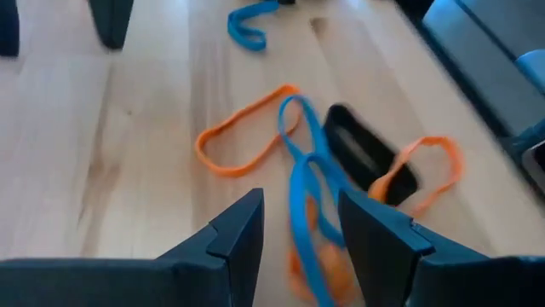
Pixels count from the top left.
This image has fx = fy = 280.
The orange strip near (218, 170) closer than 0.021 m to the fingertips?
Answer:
nope
